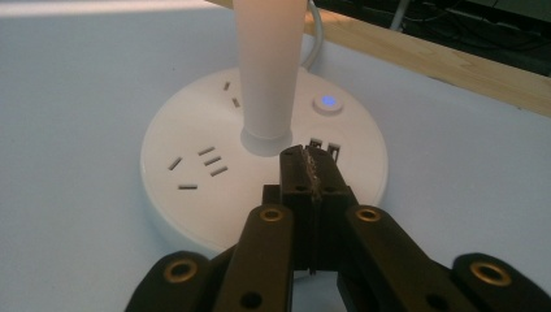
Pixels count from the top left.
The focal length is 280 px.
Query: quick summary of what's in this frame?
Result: A black gripper is in front of a round white base with socket slots, a blue-lit button and a white upright stem, all on a pale surface with a wooden edge behind.
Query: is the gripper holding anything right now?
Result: No, the jaws look closed with nothing visible between them.
Query: Is the surface at (476, 76) more than 30in from where the picture was taken?
Result: no
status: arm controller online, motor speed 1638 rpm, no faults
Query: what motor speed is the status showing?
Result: The motor speed is 1638 rpm.
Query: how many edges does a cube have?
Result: A cube has 12 edges.
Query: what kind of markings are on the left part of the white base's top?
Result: There is a group of short, dark slots set at different angles, like a power socket.
Query: The surface at (142, 52) — depth? Reply in plain English.
Result: It's roughly 9in from the lens.
